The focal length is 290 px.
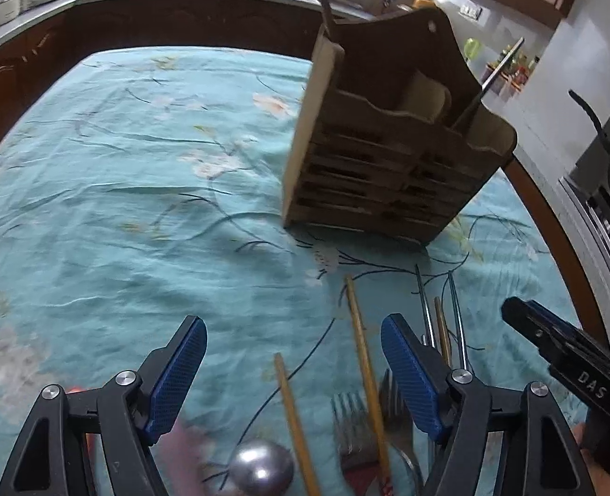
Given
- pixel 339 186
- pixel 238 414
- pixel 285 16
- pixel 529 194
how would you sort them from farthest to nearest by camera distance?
pixel 285 16 → pixel 529 194 → pixel 339 186 → pixel 238 414

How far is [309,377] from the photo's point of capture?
168 mm

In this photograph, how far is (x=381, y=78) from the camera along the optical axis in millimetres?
189

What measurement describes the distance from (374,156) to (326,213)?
0.061 meters

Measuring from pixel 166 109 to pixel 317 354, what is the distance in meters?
0.291

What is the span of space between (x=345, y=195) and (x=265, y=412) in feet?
0.496

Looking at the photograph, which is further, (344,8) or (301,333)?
(344,8)

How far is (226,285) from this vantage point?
18.5 centimetres

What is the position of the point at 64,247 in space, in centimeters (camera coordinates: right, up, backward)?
(-16.6, 0.0, -15.8)

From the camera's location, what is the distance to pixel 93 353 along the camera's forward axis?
0.135m

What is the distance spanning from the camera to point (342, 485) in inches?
5.20

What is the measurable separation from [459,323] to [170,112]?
351 millimetres

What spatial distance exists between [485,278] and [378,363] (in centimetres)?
17.1

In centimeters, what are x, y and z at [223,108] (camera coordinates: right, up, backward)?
(-9.0, 15.8, -30.3)

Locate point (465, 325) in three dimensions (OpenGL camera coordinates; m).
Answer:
(0.136, -0.065, -0.220)

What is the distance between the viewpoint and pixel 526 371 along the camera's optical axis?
0.204 metres

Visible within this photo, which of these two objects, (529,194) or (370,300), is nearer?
(370,300)

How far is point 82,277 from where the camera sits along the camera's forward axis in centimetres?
15.4

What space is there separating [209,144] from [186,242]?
0.379 ft

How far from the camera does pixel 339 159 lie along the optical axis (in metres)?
0.182

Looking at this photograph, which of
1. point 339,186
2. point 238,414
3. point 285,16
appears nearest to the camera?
point 238,414

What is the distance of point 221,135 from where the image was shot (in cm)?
27.4

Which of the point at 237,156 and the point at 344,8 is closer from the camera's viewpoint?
the point at 237,156
